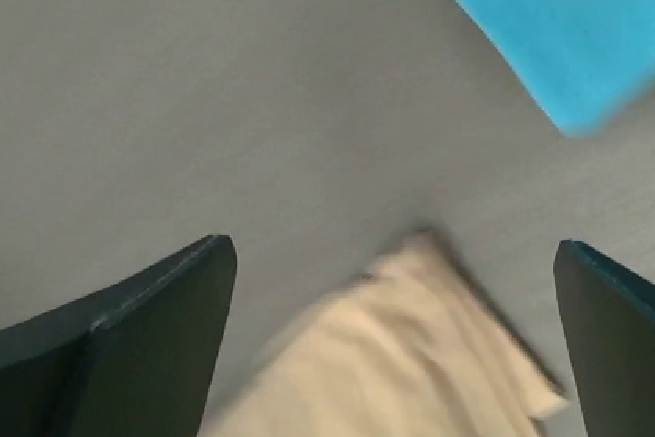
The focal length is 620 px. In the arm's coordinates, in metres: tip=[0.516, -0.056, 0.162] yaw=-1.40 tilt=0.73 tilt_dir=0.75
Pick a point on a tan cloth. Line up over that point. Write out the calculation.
Tan cloth: at (384, 434)
Where the gripper would land: (528, 141)
Error right in the image ≈ -0.072 m
Error up in the image ≈ -0.176 m
Image right, in the arm's axes = (cos(yaw), sin(yaw)) = (cos(-1.40), sin(-1.40)) = (0.170, -0.985)
Image up, in the arm's axes = (-sin(yaw), cos(yaw)) = (0.985, 0.170)
Move = error right × image right + error up × image up = -0.072 × (0.170, -0.985) + (-0.176) × (0.985, 0.170) = (-0.186, 0.041) m
Target = tip + move = (0.516, -0.056) + (-0.186, 0.041) = (0.330, -0.015) m
Length of the move = √((-0.186)² + 0.041²) = 0.190 m
Lined up before the move (within 0.02 m)? 0.190 ≥ 0.02, so no
